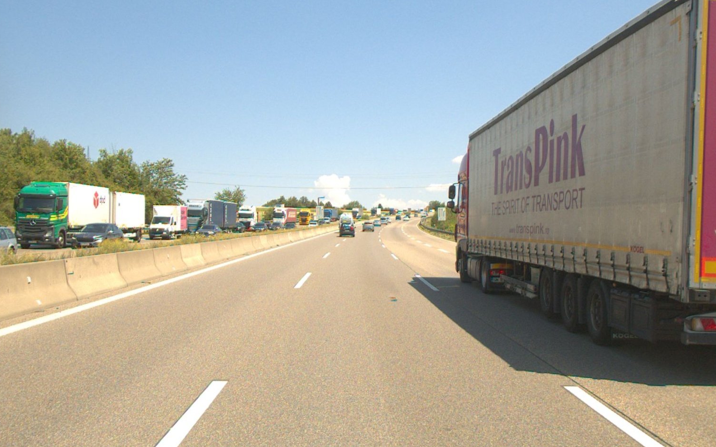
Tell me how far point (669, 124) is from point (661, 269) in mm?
1538

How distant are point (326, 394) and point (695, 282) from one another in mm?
3817

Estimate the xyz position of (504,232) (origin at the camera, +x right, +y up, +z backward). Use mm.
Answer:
(3215, -182, -16792)

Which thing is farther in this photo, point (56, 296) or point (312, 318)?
point (56, 296)

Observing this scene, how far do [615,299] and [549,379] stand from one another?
8.39 ft

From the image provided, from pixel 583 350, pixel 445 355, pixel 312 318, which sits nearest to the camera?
pixel 445 355

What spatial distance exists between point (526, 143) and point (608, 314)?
5341mm

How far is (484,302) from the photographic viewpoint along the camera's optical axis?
52.9ft

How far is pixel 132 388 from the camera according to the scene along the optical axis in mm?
7163

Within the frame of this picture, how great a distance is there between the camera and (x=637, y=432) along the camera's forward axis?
5968 millimetres

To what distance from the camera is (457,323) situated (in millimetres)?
12560

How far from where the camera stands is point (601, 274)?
34.3ft

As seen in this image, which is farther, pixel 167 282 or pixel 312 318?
pixel 167 282

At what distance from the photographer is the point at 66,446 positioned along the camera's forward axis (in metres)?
5.31

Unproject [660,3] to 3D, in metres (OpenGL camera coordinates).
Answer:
(3.41, 2.37, -8.66)

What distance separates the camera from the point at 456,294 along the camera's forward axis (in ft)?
60.0

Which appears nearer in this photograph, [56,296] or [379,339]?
[379,339]

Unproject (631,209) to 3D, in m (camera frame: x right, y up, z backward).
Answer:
(3.38, 0.16, -9.47)

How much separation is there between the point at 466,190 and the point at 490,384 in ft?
50.9

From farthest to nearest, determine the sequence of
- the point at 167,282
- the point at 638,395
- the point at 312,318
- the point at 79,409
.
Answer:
the point at 167,282 → the point at 312,318 → the point at 638,395 → the point at 79,409

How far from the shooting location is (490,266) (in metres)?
17.6

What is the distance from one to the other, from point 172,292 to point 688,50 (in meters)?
12.8

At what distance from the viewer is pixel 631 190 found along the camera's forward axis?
9.52m
